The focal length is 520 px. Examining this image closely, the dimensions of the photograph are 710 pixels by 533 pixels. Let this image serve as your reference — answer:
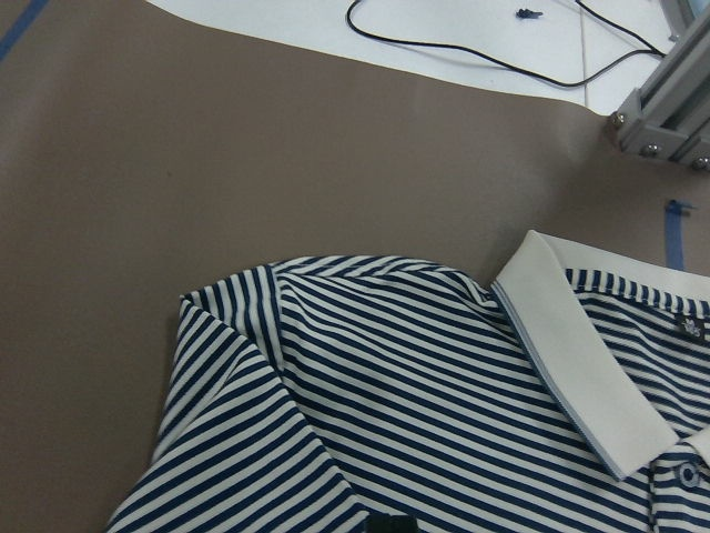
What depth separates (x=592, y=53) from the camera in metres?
0.536

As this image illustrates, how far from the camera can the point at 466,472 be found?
8.57 inches

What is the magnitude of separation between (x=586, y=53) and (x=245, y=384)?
1.671 feet

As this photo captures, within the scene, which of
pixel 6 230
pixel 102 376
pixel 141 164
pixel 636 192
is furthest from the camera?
pixel 636 192

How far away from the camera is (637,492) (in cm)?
22.1

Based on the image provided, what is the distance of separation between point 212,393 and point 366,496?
7.5 centimetres

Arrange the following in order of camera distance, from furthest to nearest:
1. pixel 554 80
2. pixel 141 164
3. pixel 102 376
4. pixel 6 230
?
pixel 554 80 > pixel 141 164 > pixel 6 230 > pixel 102 376

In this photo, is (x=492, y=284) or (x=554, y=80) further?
(x=554, y=80)

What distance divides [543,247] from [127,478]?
212 mm

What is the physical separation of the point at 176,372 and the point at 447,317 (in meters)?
0.125

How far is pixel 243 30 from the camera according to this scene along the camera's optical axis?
0.485m

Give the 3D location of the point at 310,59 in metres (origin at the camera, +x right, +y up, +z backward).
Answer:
(-0.029, 0.132, -0.324)

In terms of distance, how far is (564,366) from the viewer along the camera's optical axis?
23.7 cm

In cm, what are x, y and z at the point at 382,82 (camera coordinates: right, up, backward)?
(1.7, 11.6, -32.2)

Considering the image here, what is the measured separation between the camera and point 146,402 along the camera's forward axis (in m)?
0.218

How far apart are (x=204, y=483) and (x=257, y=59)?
24.4cm

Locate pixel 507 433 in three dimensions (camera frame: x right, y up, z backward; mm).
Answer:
(67, -72, -228)

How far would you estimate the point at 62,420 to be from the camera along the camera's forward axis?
21.0 centimetres

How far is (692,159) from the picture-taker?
0.307m

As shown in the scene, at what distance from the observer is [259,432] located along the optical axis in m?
0.201

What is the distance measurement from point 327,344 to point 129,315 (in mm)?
91

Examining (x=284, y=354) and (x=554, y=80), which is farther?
(x=554, y=80)

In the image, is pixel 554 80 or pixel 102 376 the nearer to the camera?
pixel 102 376
